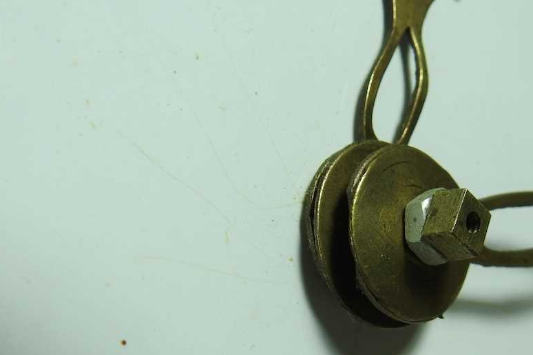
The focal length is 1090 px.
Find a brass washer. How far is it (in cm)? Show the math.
Location: (338, 231)
Opposite edges: (331, 157), (352, 314)
Span in pixels = √((352 - 331)² + (314 - 157)²) = 158 px
True span ≈ 1.8 cm
Distance = focal length × true span / span in pixels = 1090 × 1.8 / 158 = 12.4 cm
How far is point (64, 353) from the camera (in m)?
0.110
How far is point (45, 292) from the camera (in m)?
0.109
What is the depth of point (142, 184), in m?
0.115
